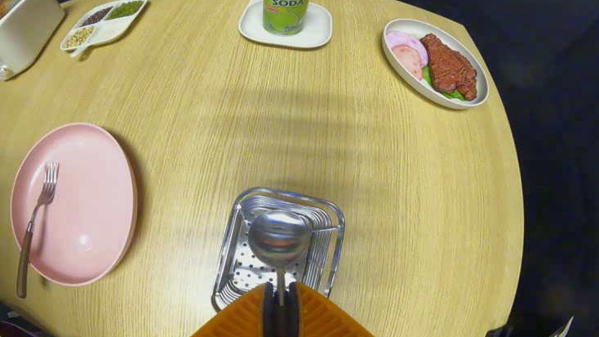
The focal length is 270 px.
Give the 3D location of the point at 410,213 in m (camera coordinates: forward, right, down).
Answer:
(0.282, 0.128, 0.057)

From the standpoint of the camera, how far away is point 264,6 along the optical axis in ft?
0.963

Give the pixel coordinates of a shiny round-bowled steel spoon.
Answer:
(280, 237)

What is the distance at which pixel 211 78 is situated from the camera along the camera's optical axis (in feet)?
1.021

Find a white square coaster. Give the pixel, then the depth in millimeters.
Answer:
(316, 32), 352 millimeters

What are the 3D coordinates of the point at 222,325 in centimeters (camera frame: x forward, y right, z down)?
(9.1, -3.1, 7.5)

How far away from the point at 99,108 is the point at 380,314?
1.472 feet

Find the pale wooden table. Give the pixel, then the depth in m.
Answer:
(242, 109), 0.300 m

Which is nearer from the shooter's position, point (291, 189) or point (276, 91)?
point (291, 189)

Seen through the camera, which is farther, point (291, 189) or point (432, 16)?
point (432, 16)

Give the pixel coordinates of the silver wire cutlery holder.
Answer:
[324,215]

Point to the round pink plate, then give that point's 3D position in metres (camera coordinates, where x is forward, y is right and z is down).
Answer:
(95, 199), at (0.232, -0.224, 0.037)

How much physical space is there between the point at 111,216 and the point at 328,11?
0.477 m

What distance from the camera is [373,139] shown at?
0.308 meters

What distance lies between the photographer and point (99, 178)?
9.44 inches

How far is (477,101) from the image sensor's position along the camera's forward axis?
0.330 m

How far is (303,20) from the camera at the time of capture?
12.79 inches

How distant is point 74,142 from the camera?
241 mm

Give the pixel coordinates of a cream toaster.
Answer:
(18,30)

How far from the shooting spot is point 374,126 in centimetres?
31.4

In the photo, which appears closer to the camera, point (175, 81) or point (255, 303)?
point (255, 303)

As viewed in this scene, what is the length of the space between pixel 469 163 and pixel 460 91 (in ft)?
0.414

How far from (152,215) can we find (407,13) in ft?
1.933
